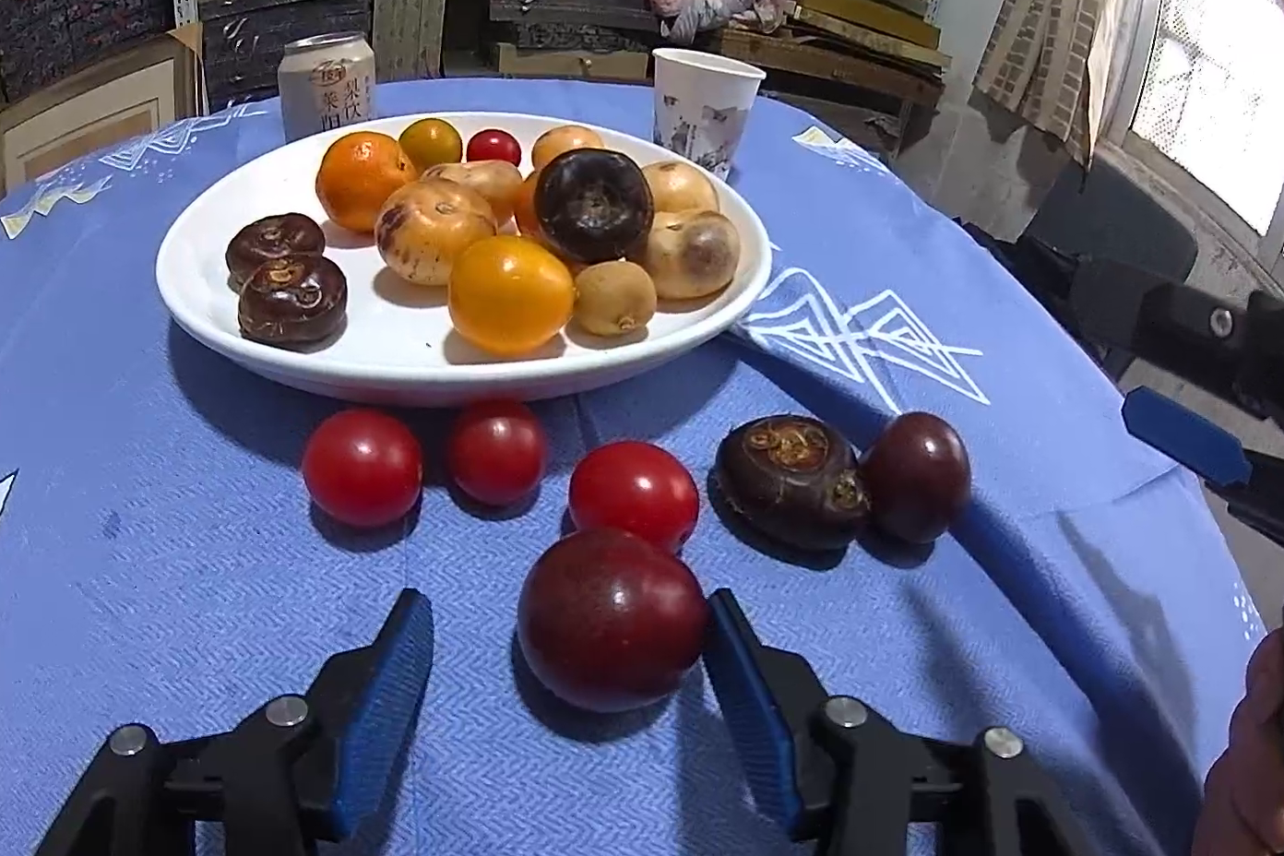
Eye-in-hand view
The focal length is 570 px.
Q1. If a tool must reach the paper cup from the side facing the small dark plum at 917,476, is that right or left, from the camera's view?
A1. Right.

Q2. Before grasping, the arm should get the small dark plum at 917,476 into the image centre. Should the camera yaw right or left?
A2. Right.

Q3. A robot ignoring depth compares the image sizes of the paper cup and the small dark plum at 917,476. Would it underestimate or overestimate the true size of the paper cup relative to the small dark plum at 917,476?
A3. Underestimate.

